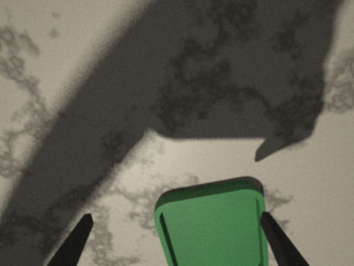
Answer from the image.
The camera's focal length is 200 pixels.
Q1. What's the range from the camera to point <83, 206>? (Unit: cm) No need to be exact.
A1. 15

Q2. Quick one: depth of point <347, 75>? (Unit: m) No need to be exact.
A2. 0.12

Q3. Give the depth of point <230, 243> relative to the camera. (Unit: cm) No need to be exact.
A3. 17

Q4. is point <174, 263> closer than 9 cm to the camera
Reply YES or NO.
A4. NO

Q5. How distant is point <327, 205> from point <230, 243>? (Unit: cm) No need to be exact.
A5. 8

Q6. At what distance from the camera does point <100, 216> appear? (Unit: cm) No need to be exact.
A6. 16

